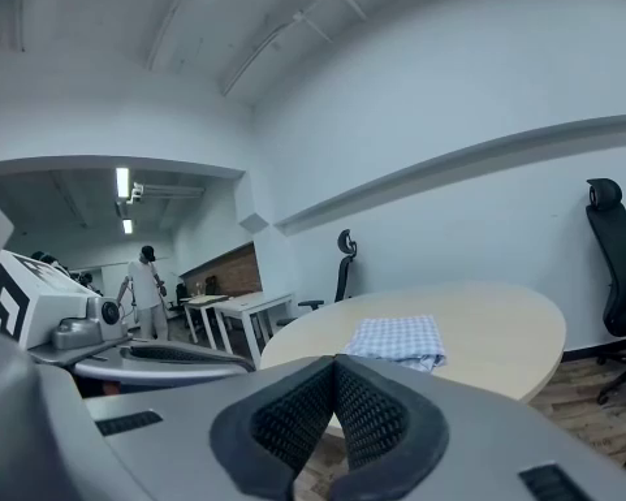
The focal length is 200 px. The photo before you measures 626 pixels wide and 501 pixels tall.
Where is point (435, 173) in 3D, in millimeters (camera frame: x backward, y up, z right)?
(-1130, 528, 808)

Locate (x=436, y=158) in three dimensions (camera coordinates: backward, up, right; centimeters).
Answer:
(-101.1, 58.0, 74.3)

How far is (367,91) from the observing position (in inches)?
49.09

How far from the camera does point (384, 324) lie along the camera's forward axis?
569 millimetres

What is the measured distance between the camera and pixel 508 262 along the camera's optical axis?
34.03 inches

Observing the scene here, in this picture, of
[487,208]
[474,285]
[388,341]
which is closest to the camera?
[388,341]

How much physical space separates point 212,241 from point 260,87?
250.5 cm

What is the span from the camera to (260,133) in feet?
6.994

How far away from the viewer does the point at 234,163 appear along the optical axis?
1.952m

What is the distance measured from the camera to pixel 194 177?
340.3 centimetres

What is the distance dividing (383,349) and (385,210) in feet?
3.838

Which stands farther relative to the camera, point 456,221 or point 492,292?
point 456,221

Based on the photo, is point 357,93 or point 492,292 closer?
point 492,292

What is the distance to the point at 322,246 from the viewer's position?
1832 millimetres

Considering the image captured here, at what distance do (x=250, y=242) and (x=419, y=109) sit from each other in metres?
2.295

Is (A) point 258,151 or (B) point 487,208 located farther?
(A) point 258,151

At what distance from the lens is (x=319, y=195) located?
163.4 centimetres

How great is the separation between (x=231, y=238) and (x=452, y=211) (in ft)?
9.091

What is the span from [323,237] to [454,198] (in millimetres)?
1129

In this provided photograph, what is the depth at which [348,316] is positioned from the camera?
2.574 ft

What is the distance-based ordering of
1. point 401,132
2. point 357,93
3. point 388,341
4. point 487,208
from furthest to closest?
1. point 357,93
2. point 401,132
3. point 487,208
4. point 388,341

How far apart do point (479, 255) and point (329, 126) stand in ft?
4.906

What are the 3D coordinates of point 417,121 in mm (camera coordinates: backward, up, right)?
(-1049, 851, 652)
